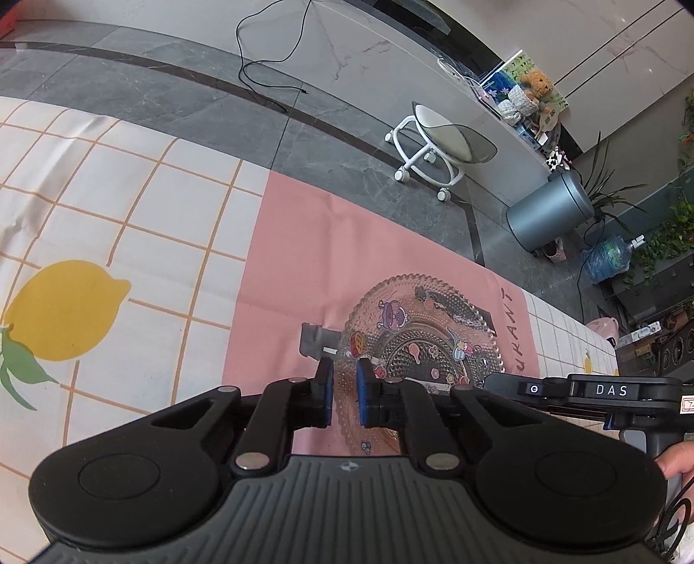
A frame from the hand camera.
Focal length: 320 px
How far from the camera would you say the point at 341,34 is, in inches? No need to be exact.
Estimated at 32in.
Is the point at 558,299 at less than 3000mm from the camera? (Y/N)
Y
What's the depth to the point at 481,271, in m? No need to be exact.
It's about 0.29m away.
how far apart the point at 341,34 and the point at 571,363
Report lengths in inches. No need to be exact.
About 42in, straight-line.
